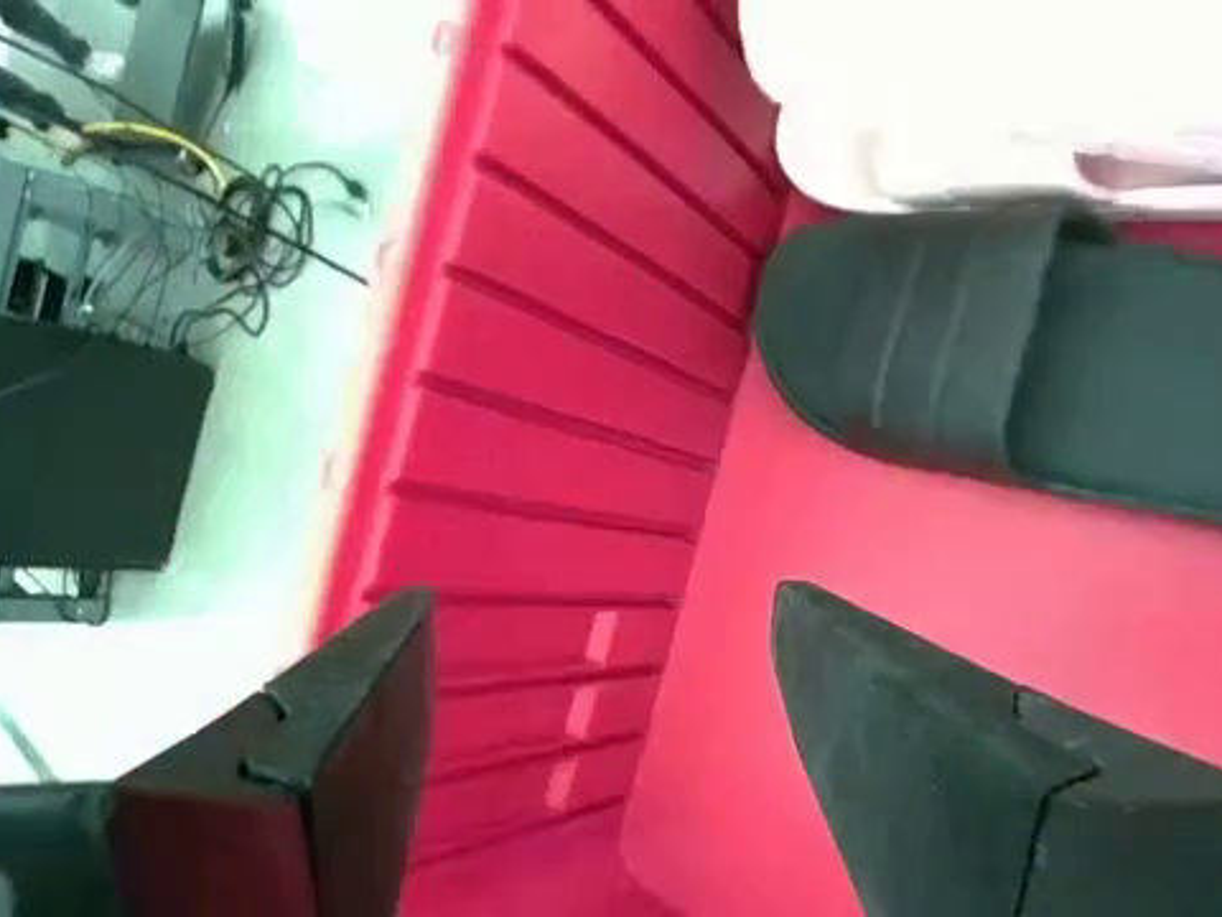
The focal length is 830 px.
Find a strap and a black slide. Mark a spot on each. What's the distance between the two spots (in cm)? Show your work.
Strap: at (955, 268), depth: about 26.9 cm
Black slide: at (1006, 347), depth: about 25.6 cm
Gap in the image plane: about 2.9 cm
Depth gap = 26.9 - 25.6 = 1.3 cm
Distance = sqrt(gap in the image plane^2 + depth gap^2) = sqrt(2.9^2 + 1.3^2) = 3.2 cm
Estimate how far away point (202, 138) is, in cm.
244.1
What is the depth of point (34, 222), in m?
2.275
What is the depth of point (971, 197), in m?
0.282
